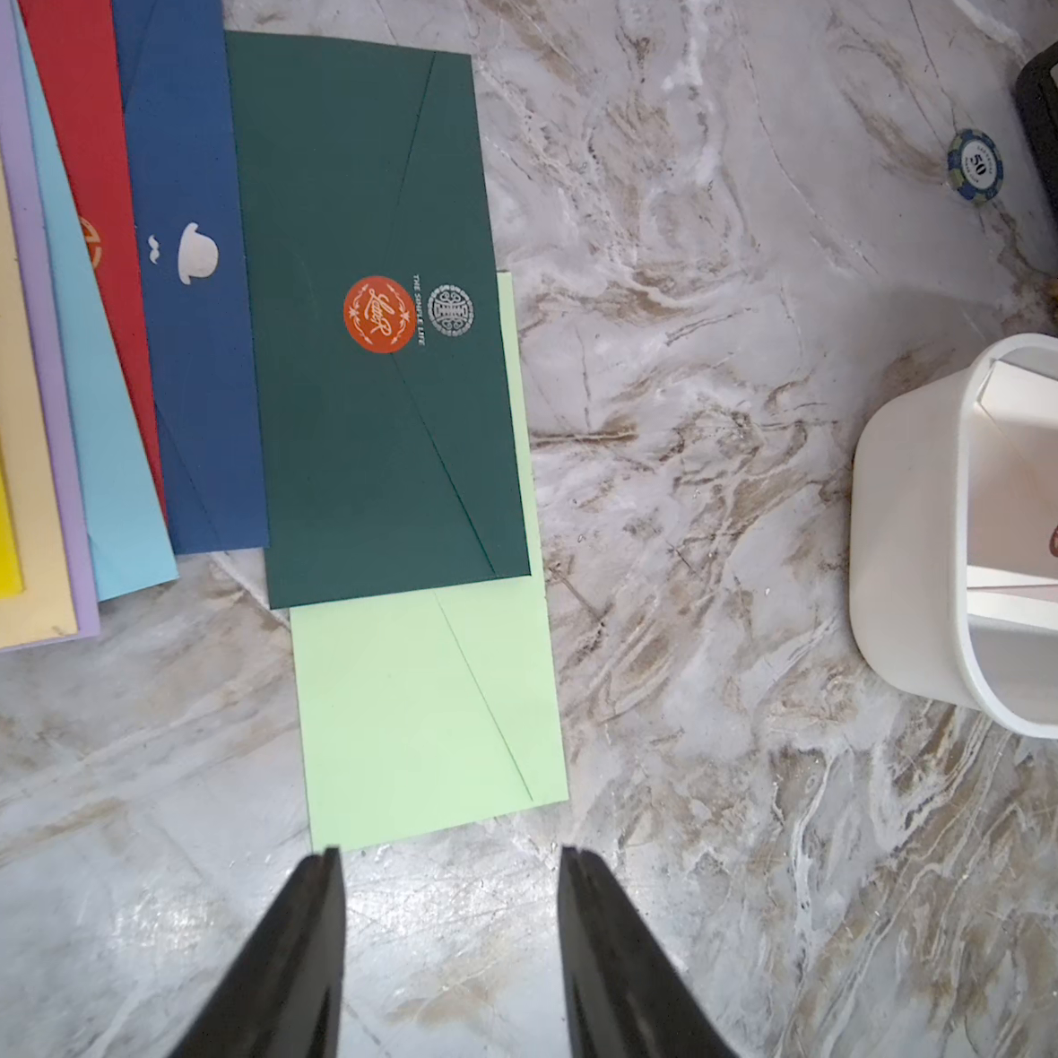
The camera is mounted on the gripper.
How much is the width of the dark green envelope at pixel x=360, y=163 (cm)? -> 10.5 centimetres, roughly.
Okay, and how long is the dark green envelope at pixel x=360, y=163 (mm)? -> 221 millimetres.
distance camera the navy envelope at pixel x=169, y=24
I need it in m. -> Roughly 0.238 metres.
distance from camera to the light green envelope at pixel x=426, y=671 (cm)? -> Around 25.2 centimetres.
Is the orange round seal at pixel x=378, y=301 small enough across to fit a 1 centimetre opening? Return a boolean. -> False
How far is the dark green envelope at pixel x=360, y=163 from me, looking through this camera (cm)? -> Roughly 25.5 centimetres from the viewpoint.
